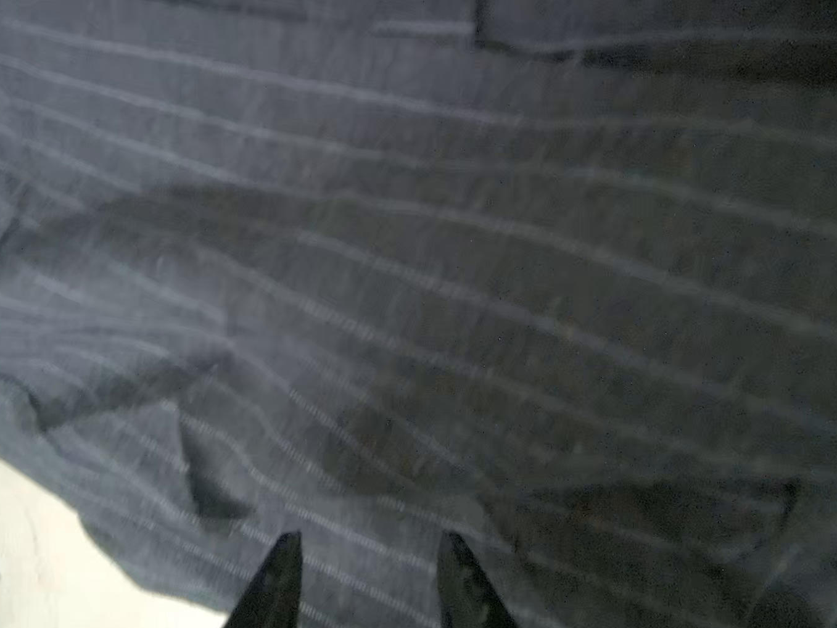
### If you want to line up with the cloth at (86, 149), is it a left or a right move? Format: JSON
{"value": "left"}

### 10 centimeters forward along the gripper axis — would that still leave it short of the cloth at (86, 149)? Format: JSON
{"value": false}

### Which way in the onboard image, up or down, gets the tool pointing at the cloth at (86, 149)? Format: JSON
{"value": "up"}

